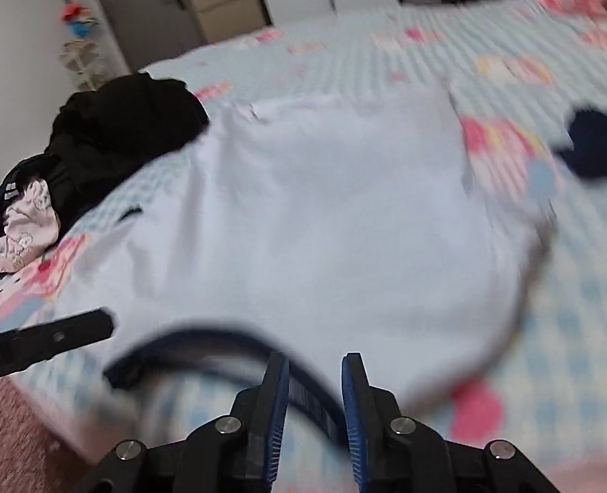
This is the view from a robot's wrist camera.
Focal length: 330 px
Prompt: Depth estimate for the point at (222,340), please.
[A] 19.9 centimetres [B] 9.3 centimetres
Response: A

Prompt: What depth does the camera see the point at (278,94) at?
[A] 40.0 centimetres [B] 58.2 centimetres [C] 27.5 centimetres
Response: B

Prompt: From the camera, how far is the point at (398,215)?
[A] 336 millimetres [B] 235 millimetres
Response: B

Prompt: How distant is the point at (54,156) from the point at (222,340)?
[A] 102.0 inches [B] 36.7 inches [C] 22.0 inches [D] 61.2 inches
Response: C

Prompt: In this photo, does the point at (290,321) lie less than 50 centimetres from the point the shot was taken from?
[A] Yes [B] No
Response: A

